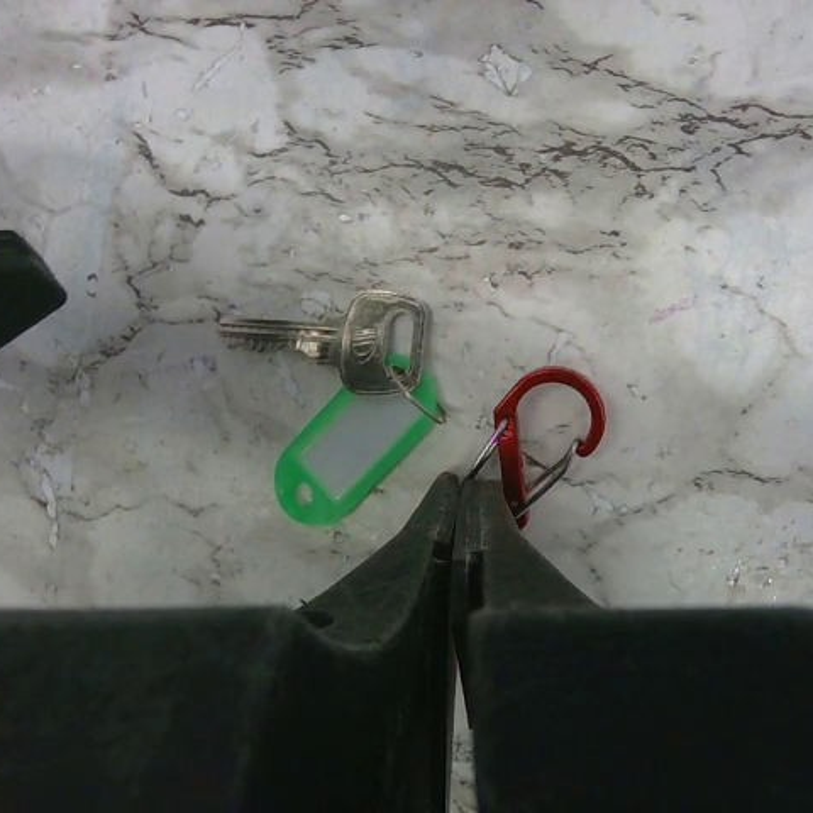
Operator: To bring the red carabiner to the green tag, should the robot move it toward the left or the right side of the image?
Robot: Left
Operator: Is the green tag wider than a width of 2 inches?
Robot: No
